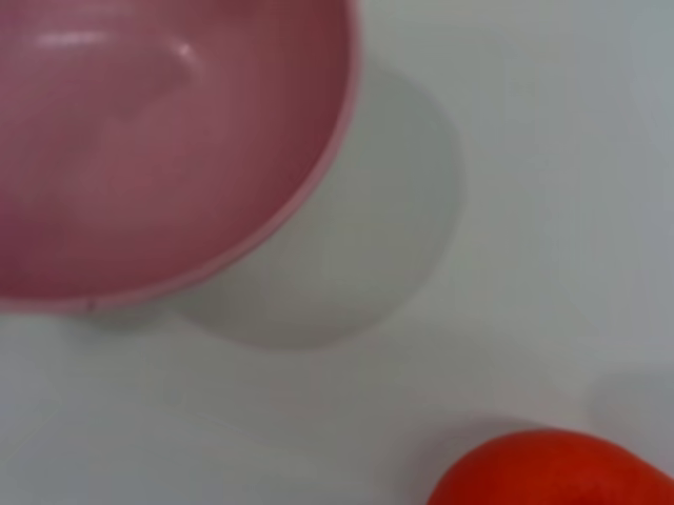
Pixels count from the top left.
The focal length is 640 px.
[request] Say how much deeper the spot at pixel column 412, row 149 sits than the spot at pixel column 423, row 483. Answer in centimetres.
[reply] by 7.6 cm
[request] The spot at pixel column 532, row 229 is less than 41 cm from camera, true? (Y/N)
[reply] Y
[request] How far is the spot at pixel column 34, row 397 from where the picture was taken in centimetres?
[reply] I'd say 24.6 cm.
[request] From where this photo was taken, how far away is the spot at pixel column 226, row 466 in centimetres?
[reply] 22.1 cm from the camera.
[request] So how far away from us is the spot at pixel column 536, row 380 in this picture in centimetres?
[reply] 22.3 cm.
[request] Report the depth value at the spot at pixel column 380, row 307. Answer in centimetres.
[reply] The spot at pixel column 380, row 307 sits about 24.6 cm away.
